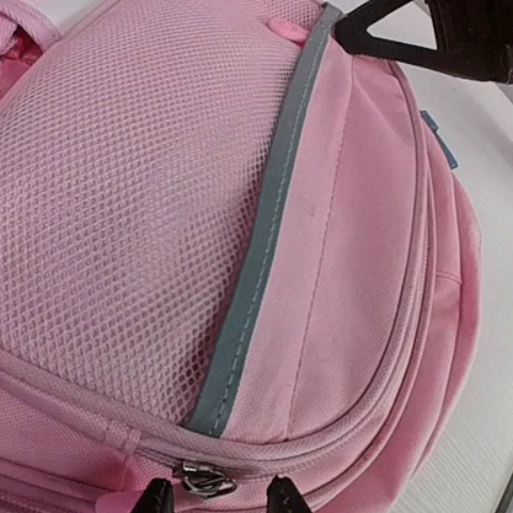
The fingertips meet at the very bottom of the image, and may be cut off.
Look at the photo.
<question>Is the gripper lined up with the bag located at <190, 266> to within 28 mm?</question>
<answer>No.</answer>
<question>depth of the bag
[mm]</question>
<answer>Roughly 109 mm.</answer>
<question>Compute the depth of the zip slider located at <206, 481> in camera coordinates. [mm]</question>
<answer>Roughly 96 mm.</answer>
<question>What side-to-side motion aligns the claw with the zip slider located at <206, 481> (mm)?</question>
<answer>6 mm to the left.</answer>
